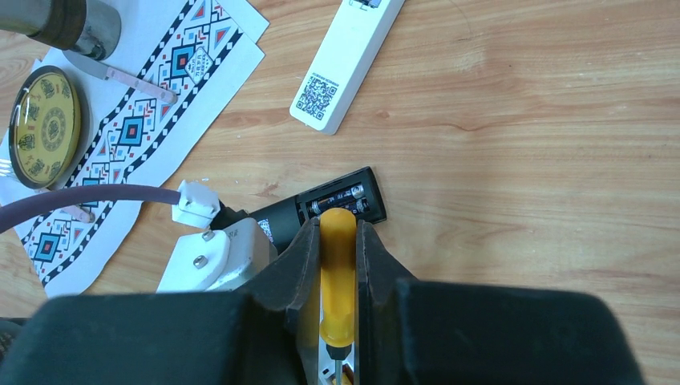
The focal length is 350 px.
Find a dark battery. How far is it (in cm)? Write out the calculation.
Position in the image: (343, 198)
Endpoints: (309, 210), (363, 190)
Apparent size = sqrt((363 - 309)^2 + (210 - 190)^2) = 58 px
Real size: about 4.3 cm
Depth = focal length * real size / apparent size = 350 * 4.3 / 58 = 25.9 cm
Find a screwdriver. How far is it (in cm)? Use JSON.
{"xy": [336, 220], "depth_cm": 13.4}
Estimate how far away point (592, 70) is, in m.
0.19
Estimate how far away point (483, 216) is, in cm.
21.4
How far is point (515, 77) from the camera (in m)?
0.21
